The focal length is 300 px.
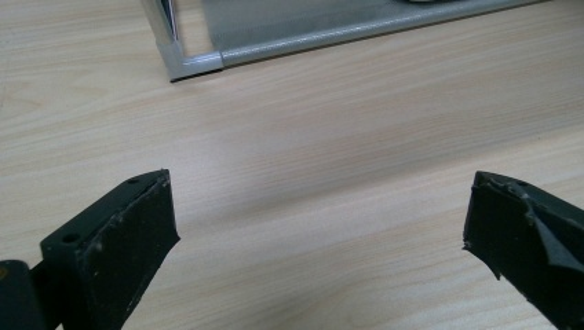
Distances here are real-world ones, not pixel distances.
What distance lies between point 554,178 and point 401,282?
11.1cm

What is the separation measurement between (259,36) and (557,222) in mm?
196

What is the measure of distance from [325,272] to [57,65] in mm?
226

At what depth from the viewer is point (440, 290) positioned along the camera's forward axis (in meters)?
0.142

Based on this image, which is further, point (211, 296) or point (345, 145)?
point (345, 145)

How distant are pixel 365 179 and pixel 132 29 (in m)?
0.202

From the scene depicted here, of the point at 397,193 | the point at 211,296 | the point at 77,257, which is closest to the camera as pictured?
the point at 77,257

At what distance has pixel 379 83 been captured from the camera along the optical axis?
199 mm

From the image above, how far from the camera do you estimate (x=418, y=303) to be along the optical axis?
139 millimetres

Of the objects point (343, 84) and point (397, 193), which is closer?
point (397, 193)

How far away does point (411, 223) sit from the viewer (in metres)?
0.157

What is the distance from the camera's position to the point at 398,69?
8.06 inches

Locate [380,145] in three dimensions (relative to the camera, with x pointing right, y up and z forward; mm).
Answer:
(53, 12, 178)

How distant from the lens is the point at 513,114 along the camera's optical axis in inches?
7.41

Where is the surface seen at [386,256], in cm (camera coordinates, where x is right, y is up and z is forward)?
(4.7, -4.6, 14.9)

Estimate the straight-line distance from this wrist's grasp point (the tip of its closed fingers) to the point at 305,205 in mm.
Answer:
50

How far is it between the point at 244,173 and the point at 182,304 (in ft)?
0.235

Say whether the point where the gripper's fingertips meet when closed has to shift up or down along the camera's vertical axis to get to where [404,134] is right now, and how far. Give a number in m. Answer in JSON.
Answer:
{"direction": "up", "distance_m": 0.026}

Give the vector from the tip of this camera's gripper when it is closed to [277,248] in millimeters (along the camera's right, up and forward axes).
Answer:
(-17, -34, 37)

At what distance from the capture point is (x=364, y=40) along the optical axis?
21.7 centimetres

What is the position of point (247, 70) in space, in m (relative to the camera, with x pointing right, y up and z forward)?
(-0.031, 0.065, 0.204)

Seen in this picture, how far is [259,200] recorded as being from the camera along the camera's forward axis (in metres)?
0.162

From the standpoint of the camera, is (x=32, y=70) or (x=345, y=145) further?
(x=32, y=70)

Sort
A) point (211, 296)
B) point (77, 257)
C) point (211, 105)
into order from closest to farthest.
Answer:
point (77, 257)
point (211, 296)
point (211, 105)

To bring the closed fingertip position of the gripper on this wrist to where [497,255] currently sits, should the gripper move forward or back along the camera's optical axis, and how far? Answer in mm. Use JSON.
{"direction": "back", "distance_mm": 34}

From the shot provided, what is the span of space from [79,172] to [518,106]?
0.892ft

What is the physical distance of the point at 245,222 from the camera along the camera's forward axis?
157mm
